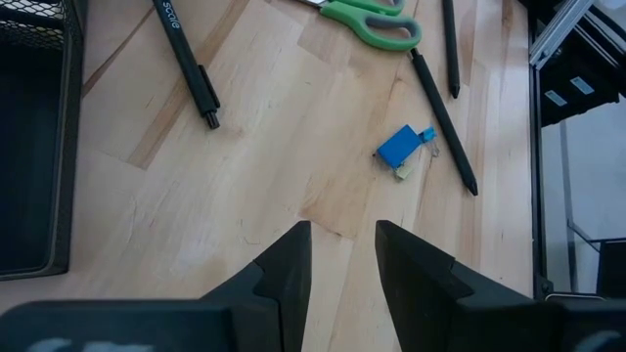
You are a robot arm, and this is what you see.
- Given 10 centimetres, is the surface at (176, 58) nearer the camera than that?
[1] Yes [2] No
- 2
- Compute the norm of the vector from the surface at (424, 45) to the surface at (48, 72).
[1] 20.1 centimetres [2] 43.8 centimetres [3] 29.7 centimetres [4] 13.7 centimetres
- 3
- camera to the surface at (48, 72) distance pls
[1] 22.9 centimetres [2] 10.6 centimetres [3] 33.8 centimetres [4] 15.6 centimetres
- 4
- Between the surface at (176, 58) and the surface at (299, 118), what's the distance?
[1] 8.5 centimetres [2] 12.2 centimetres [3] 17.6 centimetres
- 1
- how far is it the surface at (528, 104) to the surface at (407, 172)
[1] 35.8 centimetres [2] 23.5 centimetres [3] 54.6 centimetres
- 2
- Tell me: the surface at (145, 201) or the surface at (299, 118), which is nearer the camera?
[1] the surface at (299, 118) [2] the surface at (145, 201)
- 2
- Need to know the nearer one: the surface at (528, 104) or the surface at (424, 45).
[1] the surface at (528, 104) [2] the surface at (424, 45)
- 2
